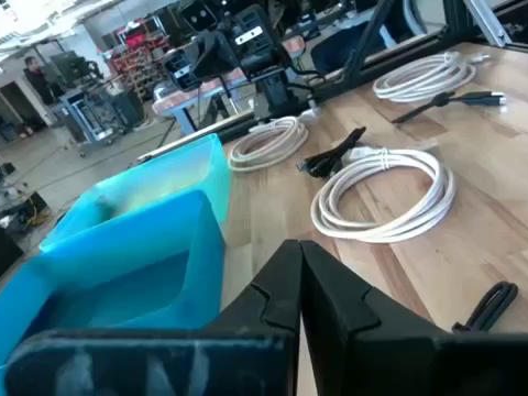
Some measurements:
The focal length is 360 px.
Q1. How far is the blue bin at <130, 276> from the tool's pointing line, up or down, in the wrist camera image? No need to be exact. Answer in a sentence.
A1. You need 19 centimetres down.

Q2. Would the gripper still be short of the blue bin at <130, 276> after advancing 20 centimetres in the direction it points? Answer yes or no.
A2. yes

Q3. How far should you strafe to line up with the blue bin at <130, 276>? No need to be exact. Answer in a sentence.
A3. It comes to 19 centimetres left.

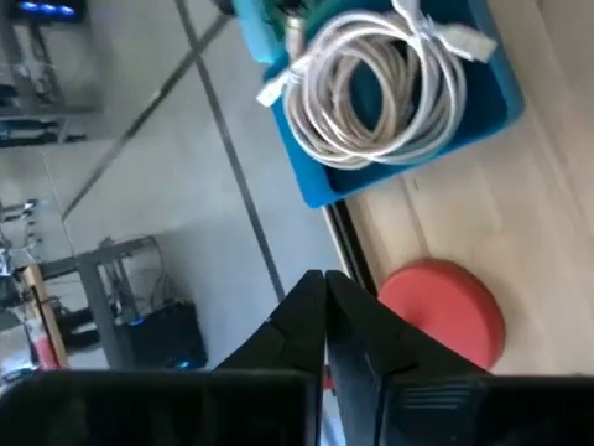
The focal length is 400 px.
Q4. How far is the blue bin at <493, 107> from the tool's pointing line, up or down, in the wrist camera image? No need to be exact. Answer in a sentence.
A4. You need 3 centimetres up.

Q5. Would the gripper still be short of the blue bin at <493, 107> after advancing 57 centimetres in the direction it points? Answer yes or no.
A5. no

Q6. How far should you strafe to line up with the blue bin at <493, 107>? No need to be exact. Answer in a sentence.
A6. It comes to 18 centimetres right.

